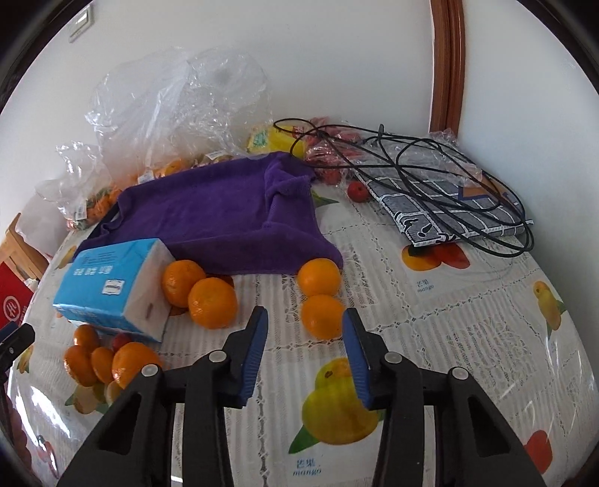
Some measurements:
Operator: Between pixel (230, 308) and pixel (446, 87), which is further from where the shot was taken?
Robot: Pixel (446, 87).
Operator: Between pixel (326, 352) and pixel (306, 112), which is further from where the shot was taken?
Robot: Pixel (306, 112).
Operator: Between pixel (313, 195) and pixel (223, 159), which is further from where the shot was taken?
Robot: Pixel (223, 159).
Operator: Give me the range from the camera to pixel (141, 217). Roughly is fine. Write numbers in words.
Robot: Three hundred twenty-two millimetres.
